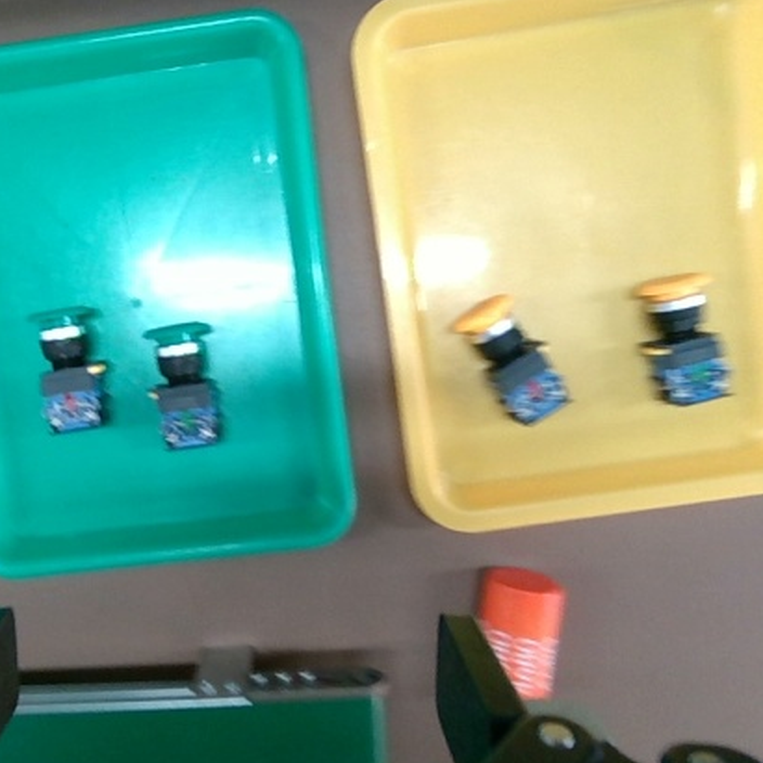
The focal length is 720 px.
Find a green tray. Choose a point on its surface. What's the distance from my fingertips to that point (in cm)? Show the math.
Where the fingertips would meet: at (234, 631), depth ≈ 16.4 cm
Green tray: at (125, 173), depth ≈ 47.0 cm
Ahead = object depth − fingertip depth = 47.0 − 16.4 = 30.6 cm
Right of the fingertips ≈ -9.1 cm
Down from the fingertips ≈ -18.9 cm
Distance = √(ahead² + right² + down²) = √(30.6² + (-9.1)² + (-18.9)²) = 37.1 cm
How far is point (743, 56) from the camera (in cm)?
44.4
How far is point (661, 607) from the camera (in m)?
0.475
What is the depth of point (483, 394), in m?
0.472
